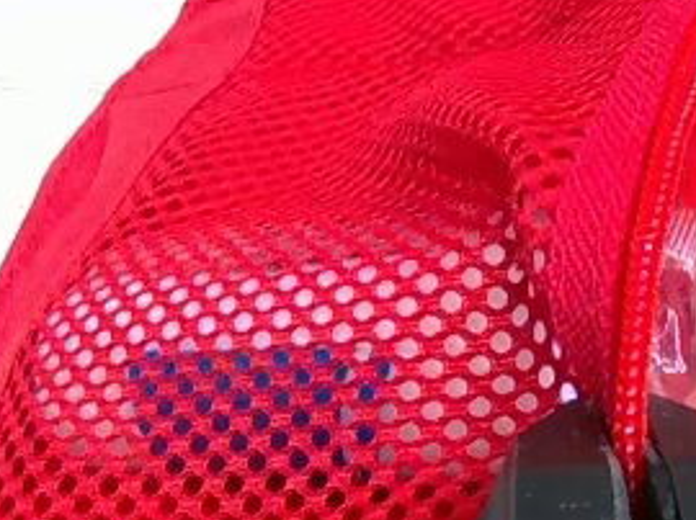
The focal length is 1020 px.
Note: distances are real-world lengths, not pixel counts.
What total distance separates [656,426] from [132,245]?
0.087 metres

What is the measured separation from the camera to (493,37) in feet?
0.522

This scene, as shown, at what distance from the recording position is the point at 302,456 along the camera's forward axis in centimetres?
11.3

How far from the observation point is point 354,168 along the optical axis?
0.140m

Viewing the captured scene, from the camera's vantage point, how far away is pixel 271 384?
0.387 feet

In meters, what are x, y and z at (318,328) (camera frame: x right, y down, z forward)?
(-0.003, 0.008, 0.119)

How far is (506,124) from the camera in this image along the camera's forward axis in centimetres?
12.3

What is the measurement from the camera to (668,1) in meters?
0.133

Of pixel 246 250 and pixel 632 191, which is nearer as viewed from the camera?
pixel 632 191

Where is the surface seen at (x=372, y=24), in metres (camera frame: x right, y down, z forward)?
(0.004, -0.038, 0.171)

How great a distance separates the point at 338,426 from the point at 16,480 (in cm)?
4.3

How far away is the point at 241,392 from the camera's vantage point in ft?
0.391

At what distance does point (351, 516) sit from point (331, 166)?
0.054 metres

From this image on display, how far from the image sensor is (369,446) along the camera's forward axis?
10.9 cm

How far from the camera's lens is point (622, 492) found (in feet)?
0.228

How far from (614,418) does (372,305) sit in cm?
4.3

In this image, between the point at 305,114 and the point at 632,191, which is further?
the point at 305,114

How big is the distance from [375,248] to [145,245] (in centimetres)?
3.7

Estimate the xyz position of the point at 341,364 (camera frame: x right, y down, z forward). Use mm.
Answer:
(-1, 12, 115)

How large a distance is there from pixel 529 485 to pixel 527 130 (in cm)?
5.9
